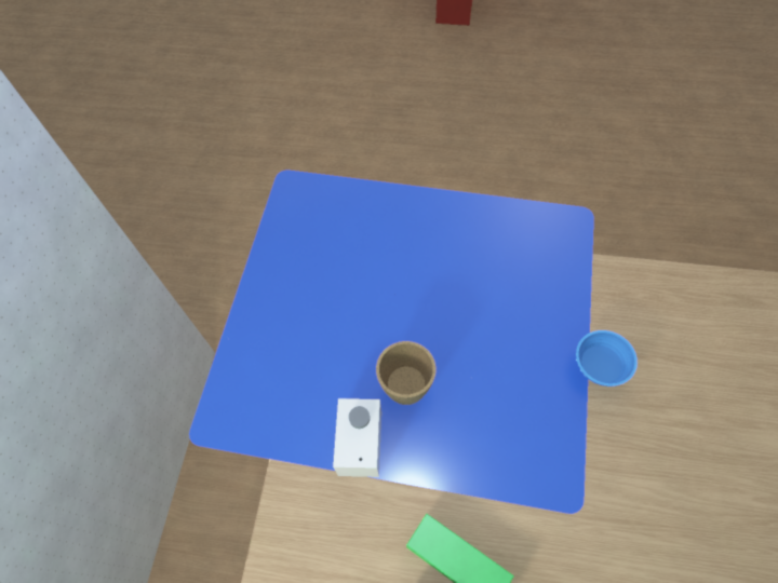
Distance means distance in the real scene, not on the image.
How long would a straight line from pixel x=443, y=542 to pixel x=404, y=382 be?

~19.6 centimetres.

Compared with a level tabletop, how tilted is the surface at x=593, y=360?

~0°.

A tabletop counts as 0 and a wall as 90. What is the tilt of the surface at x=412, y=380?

~0°.

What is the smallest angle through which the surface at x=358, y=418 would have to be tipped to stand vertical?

~89°.

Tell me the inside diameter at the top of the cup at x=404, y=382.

~6.4 centimetres.

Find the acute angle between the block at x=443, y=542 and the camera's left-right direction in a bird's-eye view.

~35°.

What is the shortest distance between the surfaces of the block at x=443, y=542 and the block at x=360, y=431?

~7.1 centimetres.

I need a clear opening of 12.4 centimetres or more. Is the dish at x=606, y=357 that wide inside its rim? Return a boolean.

False

